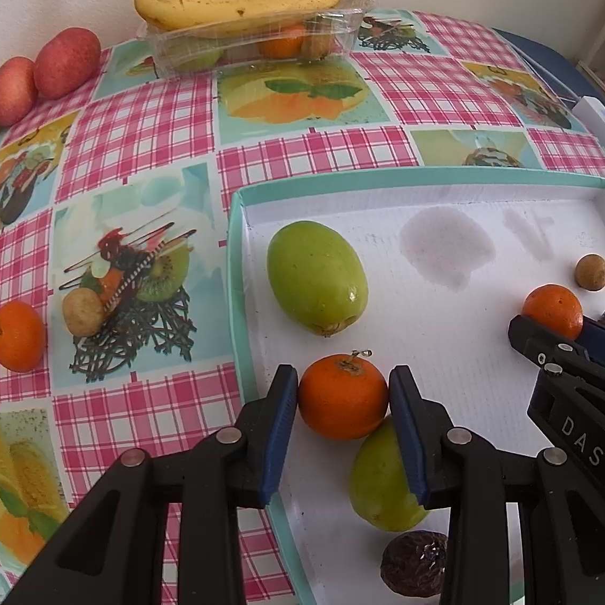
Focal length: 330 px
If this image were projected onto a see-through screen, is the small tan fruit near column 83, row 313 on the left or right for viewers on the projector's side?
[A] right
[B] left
B

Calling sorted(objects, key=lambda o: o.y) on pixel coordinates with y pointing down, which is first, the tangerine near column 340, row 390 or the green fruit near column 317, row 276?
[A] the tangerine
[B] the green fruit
B

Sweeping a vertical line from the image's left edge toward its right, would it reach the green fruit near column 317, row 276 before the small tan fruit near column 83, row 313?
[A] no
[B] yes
A

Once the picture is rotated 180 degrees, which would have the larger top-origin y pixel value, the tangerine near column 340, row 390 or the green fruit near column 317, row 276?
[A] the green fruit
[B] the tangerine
A

